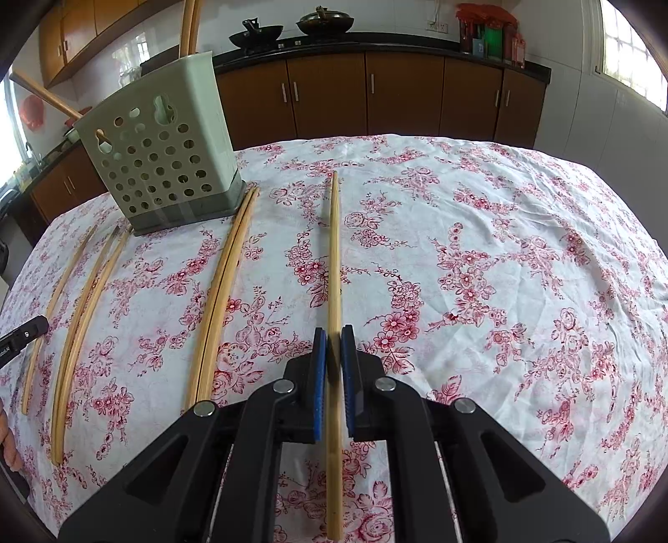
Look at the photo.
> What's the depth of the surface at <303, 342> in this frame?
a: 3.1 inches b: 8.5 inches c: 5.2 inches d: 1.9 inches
c
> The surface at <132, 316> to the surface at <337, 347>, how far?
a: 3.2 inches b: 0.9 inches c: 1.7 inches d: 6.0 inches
d
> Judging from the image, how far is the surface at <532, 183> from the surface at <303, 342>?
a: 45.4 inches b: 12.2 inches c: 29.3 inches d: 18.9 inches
b
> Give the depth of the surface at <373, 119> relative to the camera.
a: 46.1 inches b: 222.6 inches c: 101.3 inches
a
